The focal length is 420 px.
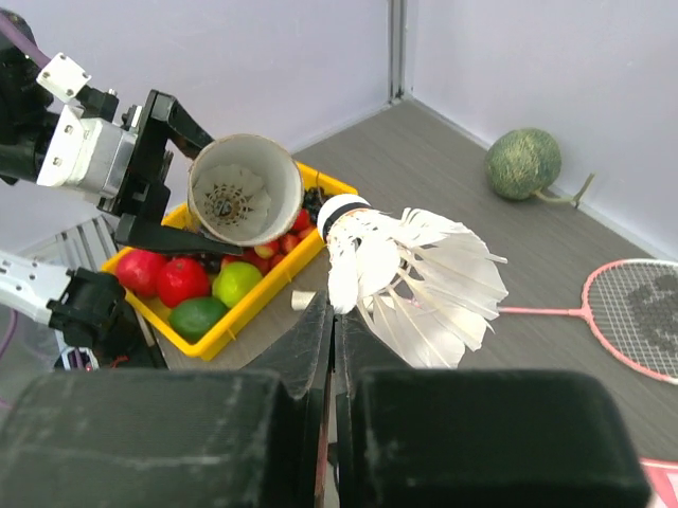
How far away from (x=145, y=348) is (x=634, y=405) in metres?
0.66

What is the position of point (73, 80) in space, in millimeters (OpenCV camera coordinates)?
(-150, -97, 231)

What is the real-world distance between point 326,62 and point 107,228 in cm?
55.4

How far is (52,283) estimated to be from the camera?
50.2 cm

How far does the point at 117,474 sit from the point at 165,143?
34.0cm

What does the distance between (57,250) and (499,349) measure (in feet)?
2.55

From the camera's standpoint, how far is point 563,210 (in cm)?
71.2

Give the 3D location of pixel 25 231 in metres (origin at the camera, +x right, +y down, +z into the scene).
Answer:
(-0.573, -0.041, 0.747)

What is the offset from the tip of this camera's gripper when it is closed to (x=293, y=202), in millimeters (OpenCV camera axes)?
(-26, -49, 105)

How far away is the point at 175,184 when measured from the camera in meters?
0.85

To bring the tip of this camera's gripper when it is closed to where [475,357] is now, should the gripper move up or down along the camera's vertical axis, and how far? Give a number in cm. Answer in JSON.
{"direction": "down", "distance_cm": 12.3}

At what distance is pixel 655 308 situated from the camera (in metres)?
0.58

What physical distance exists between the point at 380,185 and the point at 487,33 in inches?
12.78

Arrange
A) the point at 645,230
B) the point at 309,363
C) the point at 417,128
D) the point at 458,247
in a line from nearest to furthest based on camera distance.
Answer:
the point at 309,363, the point at 458,247, the point at 645,230, the point at 417,128

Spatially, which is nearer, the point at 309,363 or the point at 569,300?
the point at 309,363

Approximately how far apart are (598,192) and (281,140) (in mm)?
638

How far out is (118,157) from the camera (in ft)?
0.80

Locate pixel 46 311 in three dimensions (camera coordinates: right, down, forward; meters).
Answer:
(-0.352, 0.069, 0.491)

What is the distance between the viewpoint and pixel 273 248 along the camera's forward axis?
649mm

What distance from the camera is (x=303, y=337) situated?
10.1 centimetres

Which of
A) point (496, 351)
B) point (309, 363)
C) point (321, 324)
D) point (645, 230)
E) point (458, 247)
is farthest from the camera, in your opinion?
point (645, 230)

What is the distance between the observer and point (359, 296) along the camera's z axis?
0.13m

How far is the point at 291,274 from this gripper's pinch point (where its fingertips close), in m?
0.52

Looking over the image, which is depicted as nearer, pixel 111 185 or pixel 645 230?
pixel 111 185

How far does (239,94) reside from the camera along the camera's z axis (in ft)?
2.66

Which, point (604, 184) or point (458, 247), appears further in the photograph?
point (604, 184)

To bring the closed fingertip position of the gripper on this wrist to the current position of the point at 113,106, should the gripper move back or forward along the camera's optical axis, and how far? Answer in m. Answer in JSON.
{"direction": "forward", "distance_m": 0.094}
